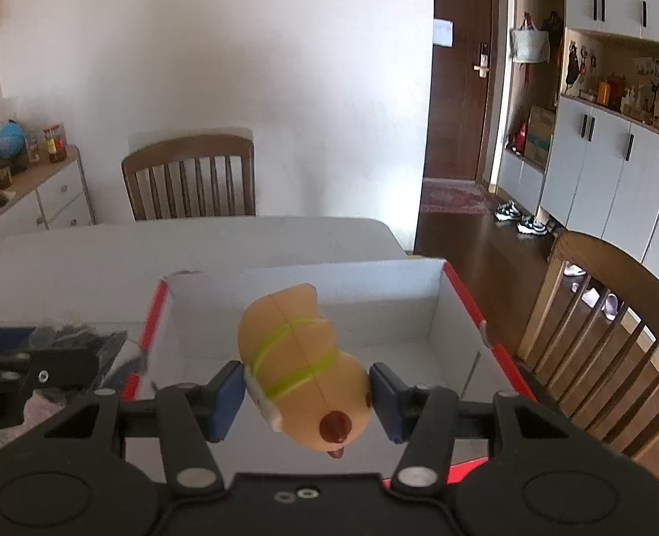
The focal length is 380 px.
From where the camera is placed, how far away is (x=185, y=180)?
4.006 ft

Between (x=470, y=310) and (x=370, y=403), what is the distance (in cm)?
20.4

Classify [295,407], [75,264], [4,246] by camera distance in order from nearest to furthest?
1. [295,407]
2. [75,264]
3. [4,246]

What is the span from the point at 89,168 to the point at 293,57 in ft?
2.839

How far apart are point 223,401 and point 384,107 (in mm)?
1269

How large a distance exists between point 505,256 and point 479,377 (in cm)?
206.3

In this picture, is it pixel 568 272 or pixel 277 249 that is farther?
pixel 568 272

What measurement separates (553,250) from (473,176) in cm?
265.8

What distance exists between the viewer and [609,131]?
4.984 feet

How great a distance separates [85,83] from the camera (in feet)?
3.343

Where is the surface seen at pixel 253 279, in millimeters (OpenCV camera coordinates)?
(-70, 10, 343)

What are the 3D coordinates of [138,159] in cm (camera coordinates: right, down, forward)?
(-62.5, -36.6, 108.5)

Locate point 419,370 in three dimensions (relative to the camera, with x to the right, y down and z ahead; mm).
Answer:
(96, 107, 377)

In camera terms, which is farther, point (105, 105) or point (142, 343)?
point (105, 105)

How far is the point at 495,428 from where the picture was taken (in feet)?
0.240

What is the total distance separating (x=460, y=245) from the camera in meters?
2.210

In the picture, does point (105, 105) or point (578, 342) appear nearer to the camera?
point (578, 342)

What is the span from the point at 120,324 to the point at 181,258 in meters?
0.163

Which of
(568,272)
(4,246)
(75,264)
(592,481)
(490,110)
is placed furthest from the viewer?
(490,110)

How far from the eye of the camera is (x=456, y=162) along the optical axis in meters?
3.009

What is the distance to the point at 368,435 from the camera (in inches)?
12.33

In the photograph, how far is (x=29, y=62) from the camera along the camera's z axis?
2.981 ft

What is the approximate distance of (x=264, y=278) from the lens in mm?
344
